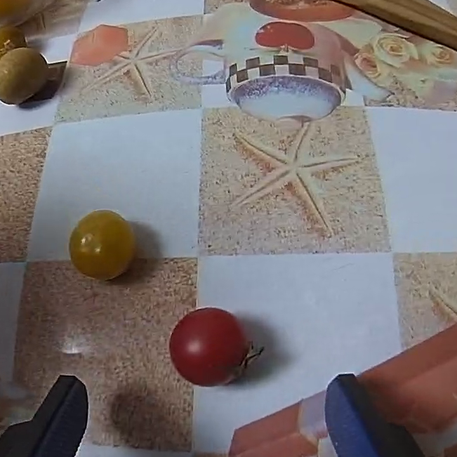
Suppose the yellow tomato located at (101,245) leans over sideways onto the long curved wooden stick located at (426,18). Which side of the yellow tomato located at (101,245) should be propped, right or left, camera's view?
=> Right.
Going straight to the red cherry tomato located at (208,347) from the yellow tomato located at (101,245), does the wrist move toward the image's right or left side?
=> Right.
After the wrist spins the camera half a turn around its viewing axis, where would the long curved wooden stick located at (426,18) be relative to the red cherry tomato located at (208,347): left or right?
=> Left.
